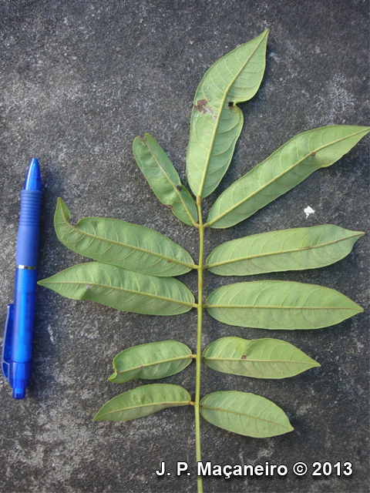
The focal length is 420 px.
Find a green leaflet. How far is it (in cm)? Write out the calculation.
Position in the image: (222, 112)
Edges: (194, 194), (267, 29)
Size in pixels = √((267 - 194)² + (194 - 29)²) = 180 px
True size ≈ 10.2 cm
Depth = focal length · true size / size in pixels = 420 · 10.2 / 180 = 23.8 cm
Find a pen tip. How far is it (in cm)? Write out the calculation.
Position in the image: (33, 176)
Edges: (31, 189), (35, 158)
Size in pixels = √((35 - 31)² + (189 - 158)²) = 31 px
True size ≈ 1.9 cm
Depth = focal length · true size / size in pixels = 420 · 1.9 / 31 = 25.7 cm
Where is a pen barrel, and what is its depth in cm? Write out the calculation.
Position in the image: (23, 314)
Edges: (20, 362), (26, 269)
Size in pixels = √((26 - 20)² + (362 - 269)²) = 93 px
True size ≈ 5.5 cm
Depth = focal length · true size / size in pixels = 420 · 5.5 / 93 = 24.8 cm
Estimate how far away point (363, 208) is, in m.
0.25
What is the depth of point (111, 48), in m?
0.25
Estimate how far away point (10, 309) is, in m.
0.25
